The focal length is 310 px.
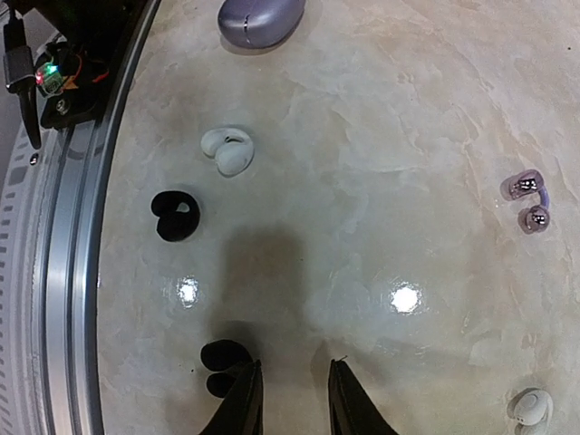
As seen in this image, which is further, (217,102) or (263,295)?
(217,102)

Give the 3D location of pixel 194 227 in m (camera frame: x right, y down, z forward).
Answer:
(-0.047, 0.005, 0.145)

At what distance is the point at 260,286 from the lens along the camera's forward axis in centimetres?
13.6

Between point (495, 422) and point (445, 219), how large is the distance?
10.5 cm

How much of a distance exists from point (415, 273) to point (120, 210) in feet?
0.514

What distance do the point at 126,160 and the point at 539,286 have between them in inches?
9.22

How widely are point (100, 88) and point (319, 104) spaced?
150mm

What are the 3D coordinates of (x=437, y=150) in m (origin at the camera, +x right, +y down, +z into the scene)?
(0.071, -0.032, 0.138)

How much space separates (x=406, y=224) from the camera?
0.132 meters

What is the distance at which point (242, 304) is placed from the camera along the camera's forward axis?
0.135 m

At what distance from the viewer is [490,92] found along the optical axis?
0.141 m

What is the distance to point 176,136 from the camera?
16.1 cm

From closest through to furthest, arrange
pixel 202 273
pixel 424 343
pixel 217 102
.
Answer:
pixel 424 343, pixel 202 273, pixel 217 102

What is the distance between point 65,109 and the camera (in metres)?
0.172

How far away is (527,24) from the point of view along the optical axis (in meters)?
0.148

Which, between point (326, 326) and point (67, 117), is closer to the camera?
point (326, 326)

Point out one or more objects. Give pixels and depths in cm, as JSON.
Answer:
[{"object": "silvery hooked earbud", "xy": [536, 218], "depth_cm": 11.5}, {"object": "white earbud", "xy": [228, 150], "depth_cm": 13.7}, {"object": "lavender case", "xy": [261, 18], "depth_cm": 14.6}]

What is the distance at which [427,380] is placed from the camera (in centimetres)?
11.5
